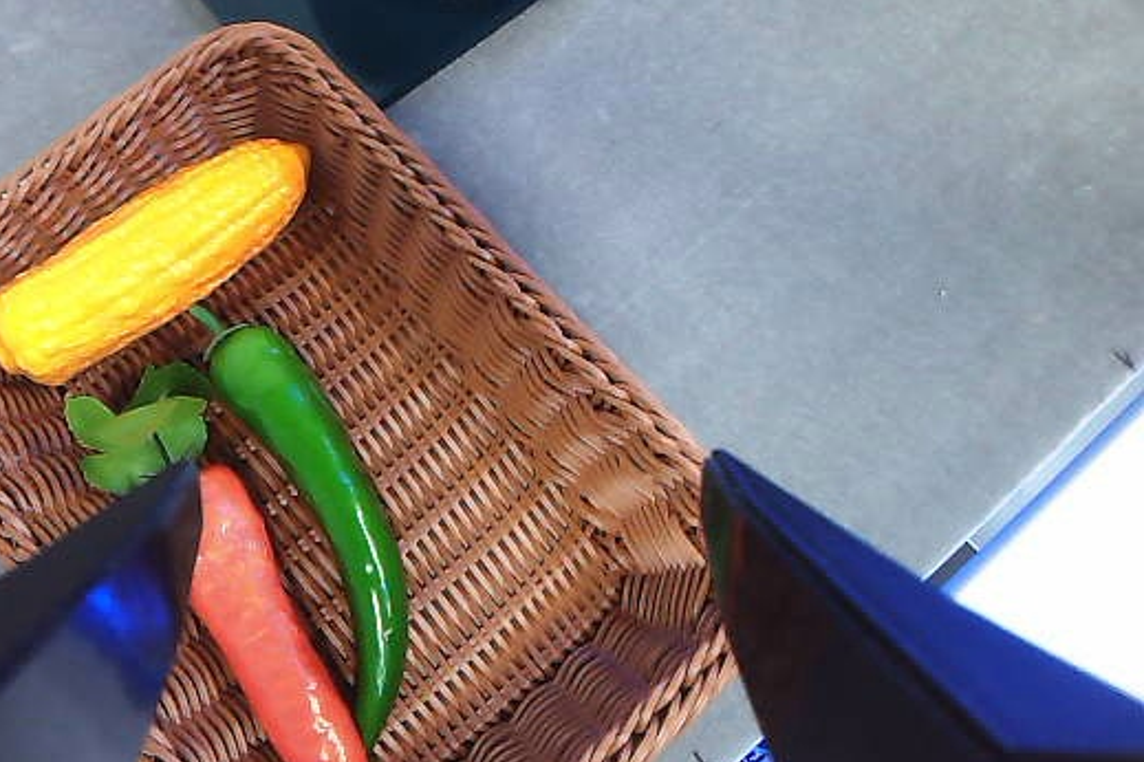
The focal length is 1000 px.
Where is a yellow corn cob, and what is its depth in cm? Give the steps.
Position in the image: (148, 263)
Opposite edges: (120, 207), (186, 309)
Size in the image = sqrt((186 - 120)**2 + (309 - 207)**2) = 121 px
Actual size ~ 4.6 cm
Depth = focal length * actual size / size in the image = 1000 * 4.6 / 121 = 38.0 cm
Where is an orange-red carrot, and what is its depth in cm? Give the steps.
Position in the image: (265, 637)
Opposite edges: (219, 649), (299, 612)
Size in the image = sqrt((299 - 219)**2 + (649 - 612)**2) = 88 px
Actual size ~ 2.9 cm
Depth = focal length * actual size / size in the image = 1000 * 2.9 / 88 = 33.0 cm
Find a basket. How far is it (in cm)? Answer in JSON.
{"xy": [486, 375], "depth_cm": 38.3}
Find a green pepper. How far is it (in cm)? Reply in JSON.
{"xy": [316, 474], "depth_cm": 35.6}
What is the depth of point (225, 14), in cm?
46.7
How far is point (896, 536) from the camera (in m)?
0.376
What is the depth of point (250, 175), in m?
0.388
